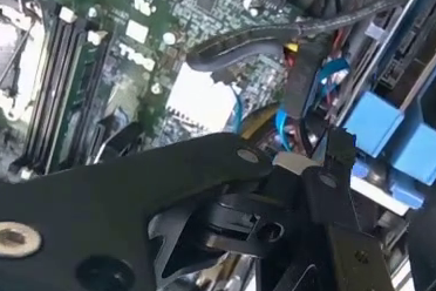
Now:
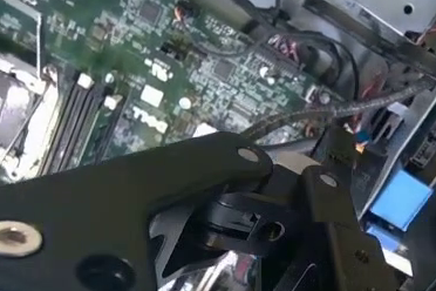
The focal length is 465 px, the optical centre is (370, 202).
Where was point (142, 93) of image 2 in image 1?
[127, 28]
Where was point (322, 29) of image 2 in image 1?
out of view
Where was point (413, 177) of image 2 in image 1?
[382, 100]
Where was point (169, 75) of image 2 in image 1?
[152, 9]
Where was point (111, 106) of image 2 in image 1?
[95, 41]
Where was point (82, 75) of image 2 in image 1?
[64, 9]
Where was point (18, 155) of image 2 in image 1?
[12, 95]
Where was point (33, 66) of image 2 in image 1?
[15, 0]
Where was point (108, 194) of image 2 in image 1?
on the gripper
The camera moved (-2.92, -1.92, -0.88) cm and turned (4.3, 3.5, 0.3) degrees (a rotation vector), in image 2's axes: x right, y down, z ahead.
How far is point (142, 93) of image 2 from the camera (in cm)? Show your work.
In image 1: (127, 28)
Lens distortion: small
With the camera's turn undone = (127, 28) rotated by (-4.3, -3.5, -0.3) degrees = (95, 63)
Disparity in x = 95 − 142 = -47 px
Pixels from centre = 95 − 370 = -275 px
Depth = (focal length × move right − pixels from centre × move ahead) / disparity = (465 × (-2.92) − (-275) × (-0.88)) / (-47) = (-1357.8 − 242) / (-47) = -1599.8 / (-47) = 34.0 cm
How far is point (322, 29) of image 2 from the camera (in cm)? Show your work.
In image 1: out of view, so can't triangulate
Estimated depth ≈ 32.5 cm
